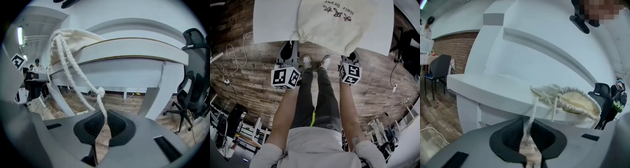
the surface at (504, 66) distance to camera	1.000 meters.
distance from camera to the surface at (543, 71)	1.061 meters.
depth of the surface at (529, 37)	0.917 meters.
the surface at (547, 68) z-depth	1.061 meters.
the surface at (542, 83) observed depth	1.083 meters.
